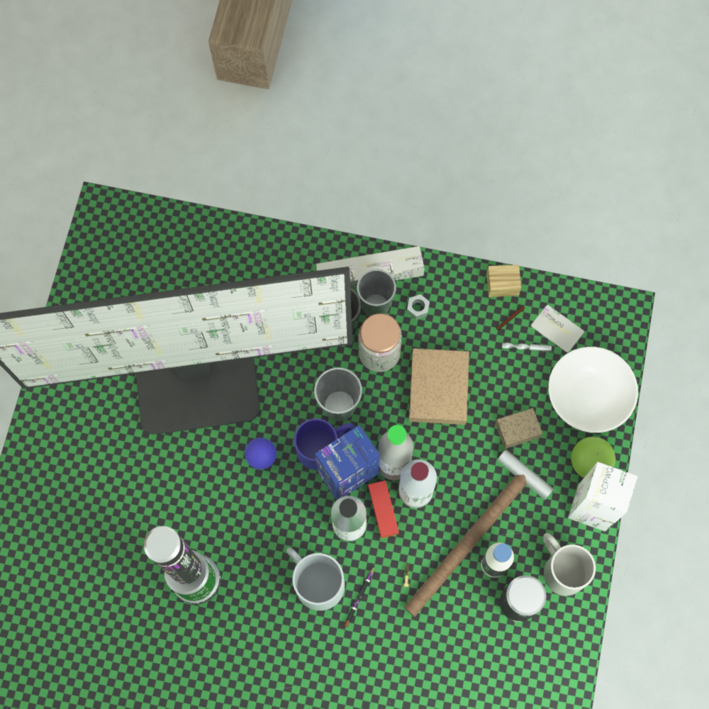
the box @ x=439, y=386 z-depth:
2.28 metres.
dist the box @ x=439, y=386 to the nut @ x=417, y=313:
0.15 metres.
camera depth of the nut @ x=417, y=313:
2.34 metres.
